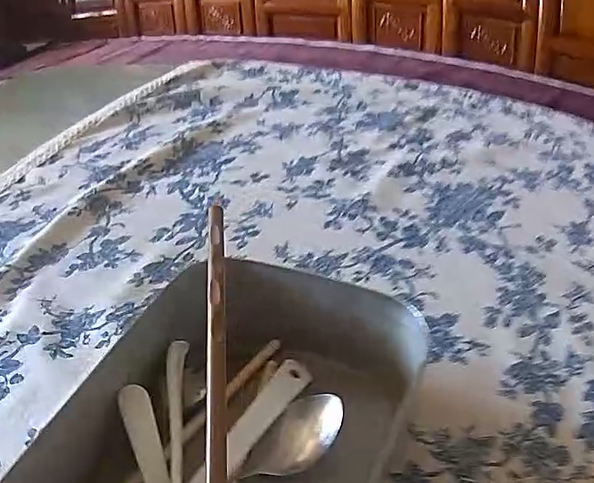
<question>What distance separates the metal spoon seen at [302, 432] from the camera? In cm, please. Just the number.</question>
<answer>22.3</answer>
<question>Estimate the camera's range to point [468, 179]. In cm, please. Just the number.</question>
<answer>45.4</answer>
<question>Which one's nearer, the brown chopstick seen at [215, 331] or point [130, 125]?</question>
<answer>brown chopstick seen at [215, 331]</answer>
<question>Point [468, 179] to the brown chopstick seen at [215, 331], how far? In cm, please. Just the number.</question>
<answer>34.8</answer>
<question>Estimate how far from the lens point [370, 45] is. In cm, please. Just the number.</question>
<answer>131.3</answer>
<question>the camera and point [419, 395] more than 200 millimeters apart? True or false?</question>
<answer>True</answer>
